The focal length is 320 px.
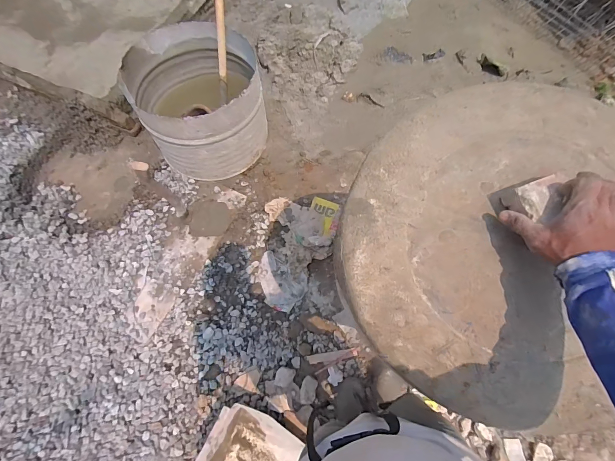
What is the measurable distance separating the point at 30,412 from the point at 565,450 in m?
1.89

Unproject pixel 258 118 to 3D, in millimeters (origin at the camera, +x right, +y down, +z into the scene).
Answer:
(-229, -526, 1502)

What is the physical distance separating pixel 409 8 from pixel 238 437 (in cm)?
253.7

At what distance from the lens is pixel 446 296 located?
47.5 centimetres

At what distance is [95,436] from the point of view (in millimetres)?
1108

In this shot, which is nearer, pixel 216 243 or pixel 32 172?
pixel 216 243

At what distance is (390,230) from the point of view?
1.641 ft

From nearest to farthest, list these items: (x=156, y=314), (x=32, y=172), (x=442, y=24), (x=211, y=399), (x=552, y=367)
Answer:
(x=552, y=367), (x=211, y=399), (x=156, y=314), (x=32, y=172), (x=442, y=24)

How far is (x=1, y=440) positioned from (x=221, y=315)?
0.76 metres

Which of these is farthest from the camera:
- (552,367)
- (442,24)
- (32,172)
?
(442,24)

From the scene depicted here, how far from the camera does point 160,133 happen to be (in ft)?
4.42

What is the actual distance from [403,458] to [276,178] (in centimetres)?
137.6

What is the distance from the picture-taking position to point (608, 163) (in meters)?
0.48

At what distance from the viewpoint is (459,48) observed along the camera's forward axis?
6.147 feet

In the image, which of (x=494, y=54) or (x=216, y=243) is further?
(x=494, y=54)

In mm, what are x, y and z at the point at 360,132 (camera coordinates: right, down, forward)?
(284, -524, 1707)

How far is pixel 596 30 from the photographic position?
5.742 feet

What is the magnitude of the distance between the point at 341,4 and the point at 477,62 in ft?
3.08

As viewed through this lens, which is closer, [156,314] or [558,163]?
[558,163]

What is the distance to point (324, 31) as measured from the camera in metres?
1.86

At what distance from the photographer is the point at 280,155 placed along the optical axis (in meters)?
1.68

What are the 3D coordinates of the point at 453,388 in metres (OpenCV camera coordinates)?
(0.210, 0.227, 0.459)

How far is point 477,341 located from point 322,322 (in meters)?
0.93
